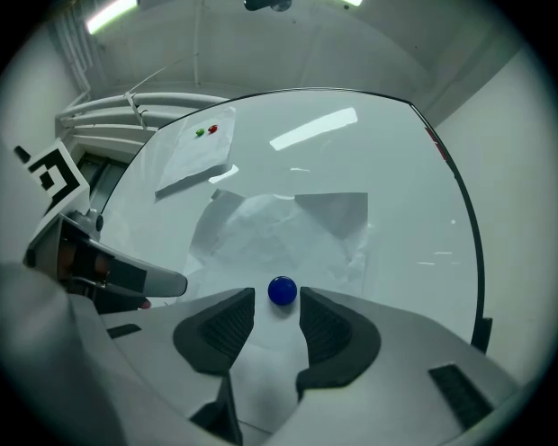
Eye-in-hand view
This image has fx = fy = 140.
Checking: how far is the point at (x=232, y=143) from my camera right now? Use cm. 25.7
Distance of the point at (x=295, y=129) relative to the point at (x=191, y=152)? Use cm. 25.6
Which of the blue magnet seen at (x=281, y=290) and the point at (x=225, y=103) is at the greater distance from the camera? point at (x=225, y=103)
